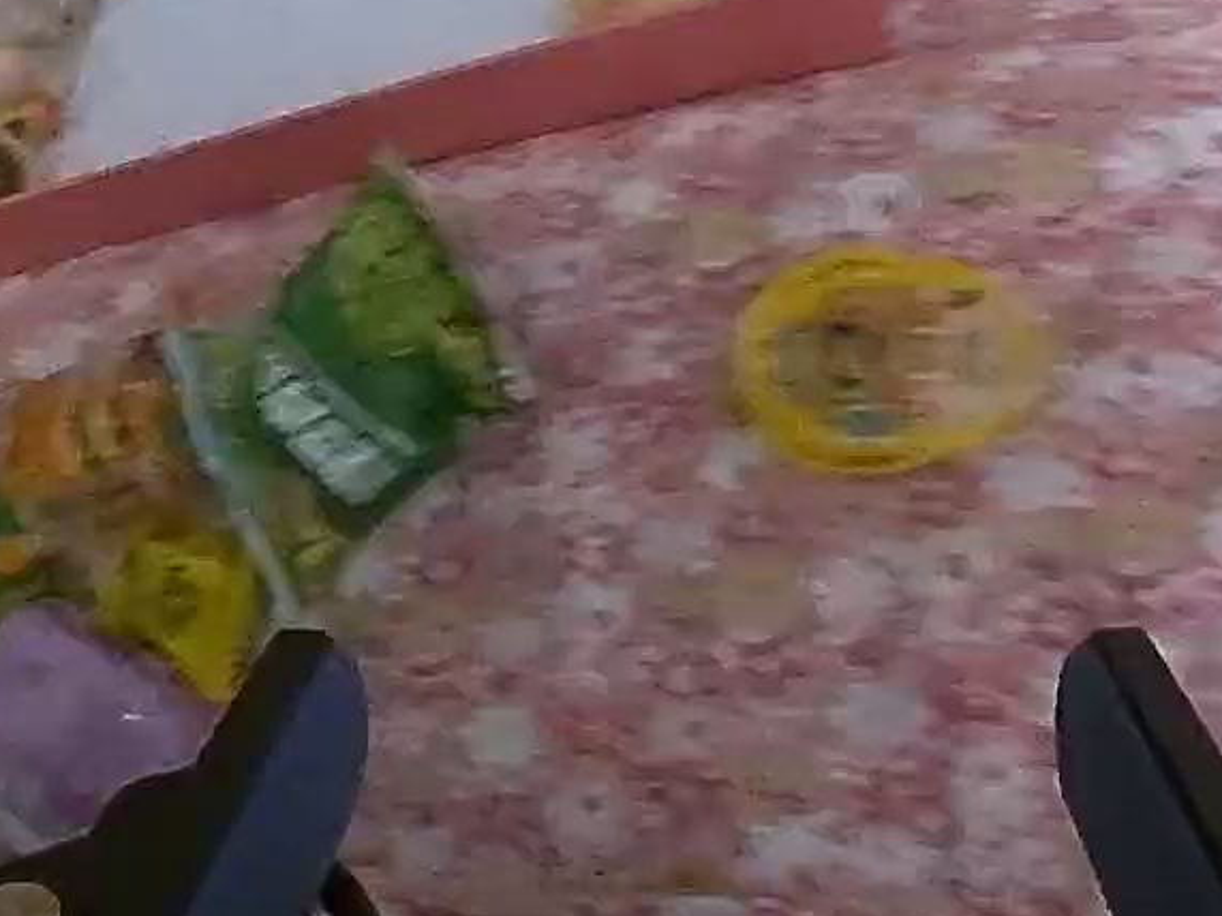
- How wide is the yellow round snack near <872, 364> from the gripper's point of view?
- My estimate is 1.4 inches.
- Determine the length of the yellow round snack near <872, 364>.
- Roughly 2.0 inches.
- From where this photo was taken, how far away is the yellow round snack near <872, 364>?
- It's roughly 8.2 inches from the lens.
